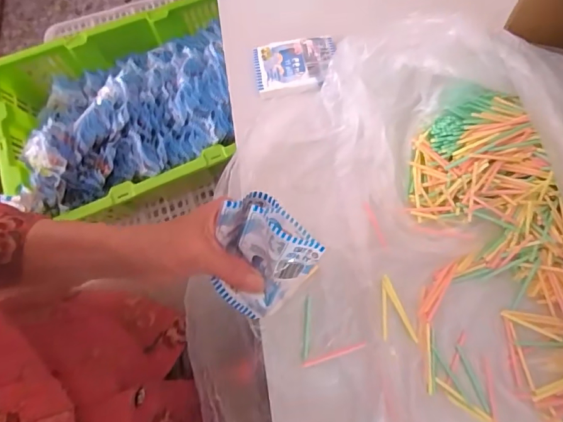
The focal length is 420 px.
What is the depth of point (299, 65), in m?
0.523
